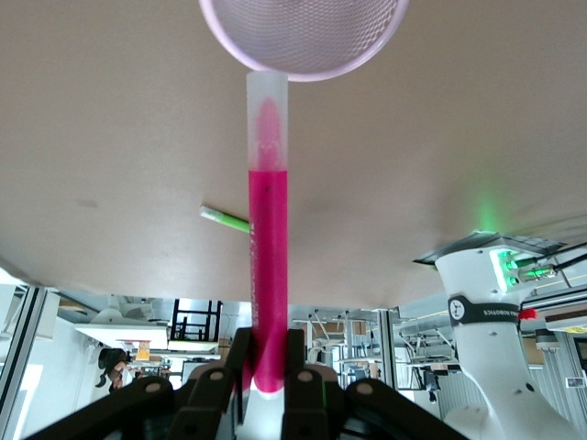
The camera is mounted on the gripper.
Is the surface at [287, 31] less than 40 centimeters from the camera? Answer yes or no. Yes.
What is the depth value of the surface at [214, 204]? Report lengths in cm. No need to be exact. Digits only. 54
what is distance between the surface at [182, 288] and the surface at [296, 137]
Report lengths in cm. No need to be exact. Digits only. 75
How far does the surface at [70, 53] lie from the point of view of this shot? Report lengths in cm. No need to be exact. Digits only. 29
